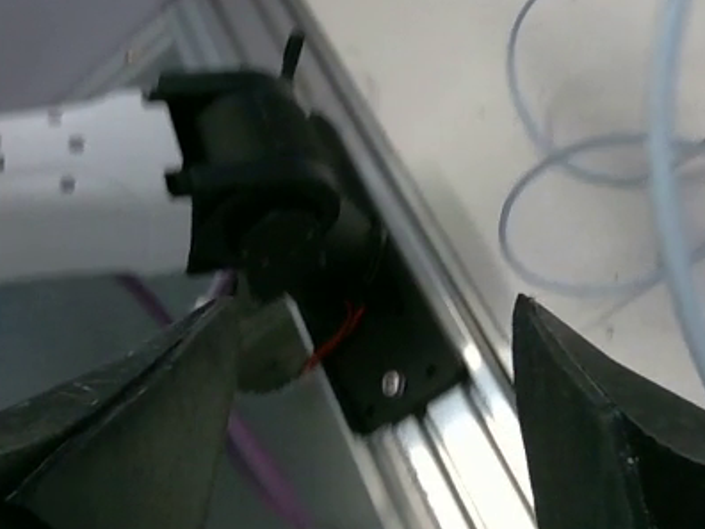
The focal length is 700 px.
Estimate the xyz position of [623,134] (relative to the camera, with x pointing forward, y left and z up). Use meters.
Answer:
(0.354, -0.142, 0.068)

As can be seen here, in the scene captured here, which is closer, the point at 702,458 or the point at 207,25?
the point at 702,458

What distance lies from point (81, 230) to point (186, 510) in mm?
177

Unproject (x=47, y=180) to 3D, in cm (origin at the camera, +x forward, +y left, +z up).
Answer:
(26.0, 11.1, 3.1)

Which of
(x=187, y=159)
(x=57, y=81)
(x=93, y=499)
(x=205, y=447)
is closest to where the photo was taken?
(x=93, y=499)

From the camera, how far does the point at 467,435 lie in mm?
350

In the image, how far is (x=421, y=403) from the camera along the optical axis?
36.2cm

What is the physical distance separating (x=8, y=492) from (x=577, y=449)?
2.70 inches

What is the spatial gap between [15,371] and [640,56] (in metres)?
0.479

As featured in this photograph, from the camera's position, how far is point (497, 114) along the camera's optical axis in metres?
0.395

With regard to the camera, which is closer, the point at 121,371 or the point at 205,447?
the point at 121,371

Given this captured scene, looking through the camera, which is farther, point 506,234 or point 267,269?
point 506,234

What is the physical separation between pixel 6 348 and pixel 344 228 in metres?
0.334

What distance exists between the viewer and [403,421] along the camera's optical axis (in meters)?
0.369

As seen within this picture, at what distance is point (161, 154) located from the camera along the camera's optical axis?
0.279m

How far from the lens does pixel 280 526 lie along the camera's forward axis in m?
0.389

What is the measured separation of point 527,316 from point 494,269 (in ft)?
0.780

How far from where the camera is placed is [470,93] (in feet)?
1.339

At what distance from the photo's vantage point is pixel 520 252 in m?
0.365

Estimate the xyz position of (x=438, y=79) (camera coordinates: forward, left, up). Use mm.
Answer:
(423, -53, 114)

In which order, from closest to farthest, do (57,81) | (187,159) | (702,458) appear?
(702,458) < (187,159) < (57,81)

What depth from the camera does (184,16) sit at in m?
0.556

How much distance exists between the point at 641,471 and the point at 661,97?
0.319 meters
